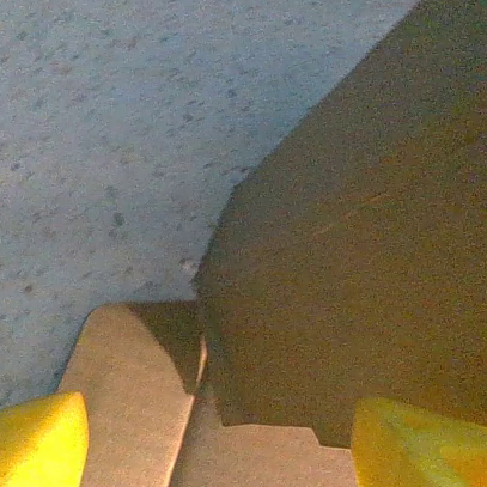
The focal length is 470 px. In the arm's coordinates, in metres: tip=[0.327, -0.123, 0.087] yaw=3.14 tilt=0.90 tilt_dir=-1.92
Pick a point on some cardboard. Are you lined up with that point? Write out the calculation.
Cardboard: pixel (401, 256)
Going straight down, the gripper lands at: (134, 421)
Gap right in the picture: about 0.027 m
Gap up in the picture: about 0.030 m
Picture right, in the arm's axes = (cos(yaw), sin(yaw)) = (cos(3.14), sin(3.14)) = (-1.000, 0.002)
Picture up, in the arm's axes = (-sin(yaw), cos(yaw)) = (-0.002, -1.000)
Move = gap right * picture right + gap up * picture up = 0.027 * (-1.000, 0.002) + 0.030 * (-0.002, -1.000) = (-0.027, -0.030) m
Target = tip + move = (0.327, -0.123) + (-0.027, -0.030) = (0.300, -0.153) m
Distance to move = sqrt((-0.027)^2 + (-0.030)^2) = 0.040 m
Lined up (within 0.02 m)? 0.040 >= 0.02, so no
